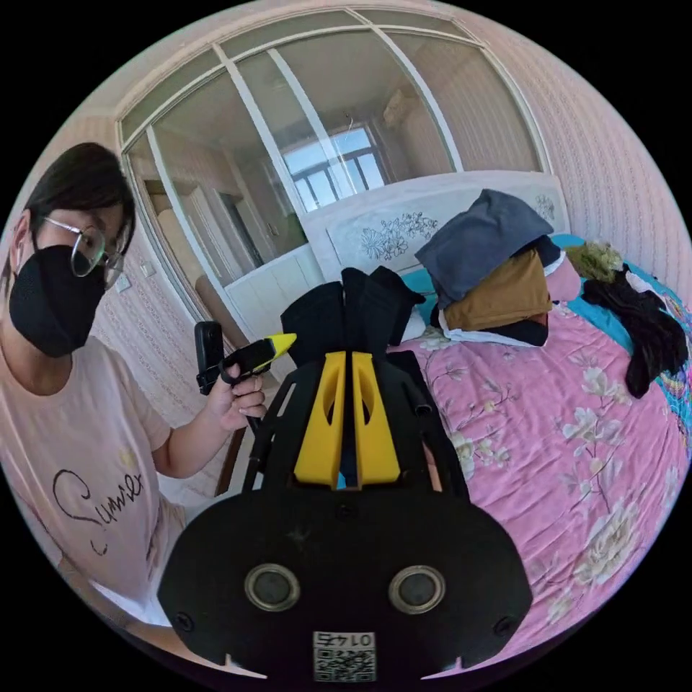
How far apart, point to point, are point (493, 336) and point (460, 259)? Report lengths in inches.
9.6

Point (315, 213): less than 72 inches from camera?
Yes.

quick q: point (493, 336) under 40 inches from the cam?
Yes.

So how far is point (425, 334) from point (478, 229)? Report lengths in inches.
14.3

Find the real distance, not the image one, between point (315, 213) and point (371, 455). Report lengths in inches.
43.4

